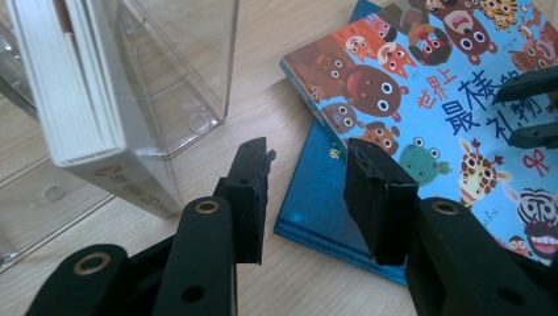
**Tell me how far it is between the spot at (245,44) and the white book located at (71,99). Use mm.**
190 millimeters.

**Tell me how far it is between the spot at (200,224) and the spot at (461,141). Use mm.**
223 millimeters.

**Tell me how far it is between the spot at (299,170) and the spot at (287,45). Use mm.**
116 millimeters.

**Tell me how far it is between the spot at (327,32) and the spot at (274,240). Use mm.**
187 millimeters.

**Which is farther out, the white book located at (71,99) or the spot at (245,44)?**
The spot at (245,44).

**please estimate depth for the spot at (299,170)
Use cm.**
19.9 centimeters.

